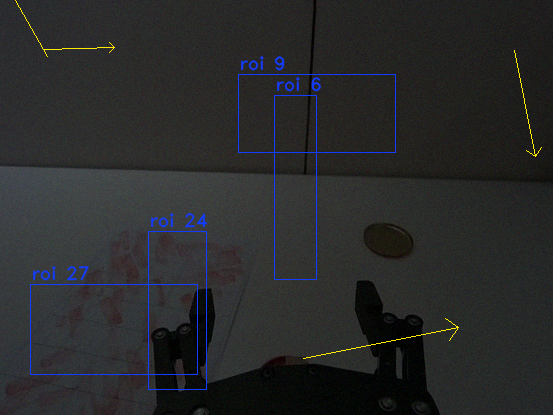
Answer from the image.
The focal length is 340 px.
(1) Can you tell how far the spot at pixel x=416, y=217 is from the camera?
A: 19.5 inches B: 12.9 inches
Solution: A
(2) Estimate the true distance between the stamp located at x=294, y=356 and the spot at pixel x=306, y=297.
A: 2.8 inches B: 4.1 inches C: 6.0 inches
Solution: A
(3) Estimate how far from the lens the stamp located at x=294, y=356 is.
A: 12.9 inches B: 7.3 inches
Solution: A
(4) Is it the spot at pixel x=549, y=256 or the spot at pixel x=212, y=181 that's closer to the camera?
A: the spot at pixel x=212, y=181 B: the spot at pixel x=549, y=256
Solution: B
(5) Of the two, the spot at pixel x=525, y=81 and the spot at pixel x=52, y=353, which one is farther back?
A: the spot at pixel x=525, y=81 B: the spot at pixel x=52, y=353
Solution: A
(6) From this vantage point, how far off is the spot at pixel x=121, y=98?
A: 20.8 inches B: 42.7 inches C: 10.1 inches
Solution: A
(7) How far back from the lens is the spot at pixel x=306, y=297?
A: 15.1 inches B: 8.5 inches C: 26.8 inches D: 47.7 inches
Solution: A
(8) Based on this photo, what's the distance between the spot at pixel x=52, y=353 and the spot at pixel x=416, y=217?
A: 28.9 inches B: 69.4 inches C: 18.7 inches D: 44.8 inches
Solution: C
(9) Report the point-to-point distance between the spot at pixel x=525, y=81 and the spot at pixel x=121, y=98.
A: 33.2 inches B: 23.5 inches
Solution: B
